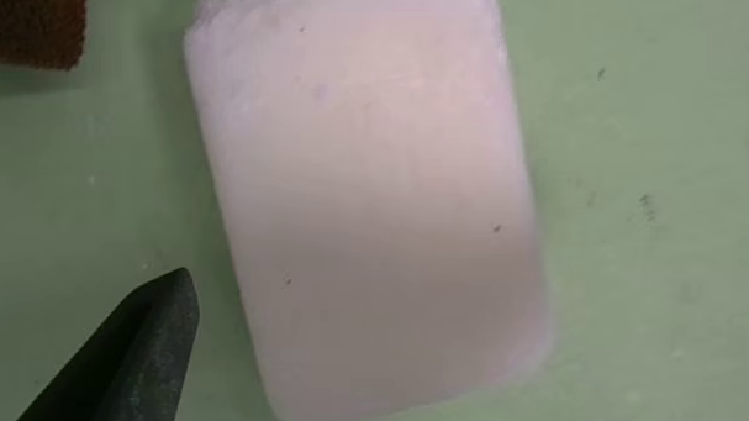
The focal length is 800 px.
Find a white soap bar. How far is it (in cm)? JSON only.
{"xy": [349, 75], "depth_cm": 14.6}
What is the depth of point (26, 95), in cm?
16.2
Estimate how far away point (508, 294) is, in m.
0.16
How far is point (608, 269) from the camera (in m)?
0.19
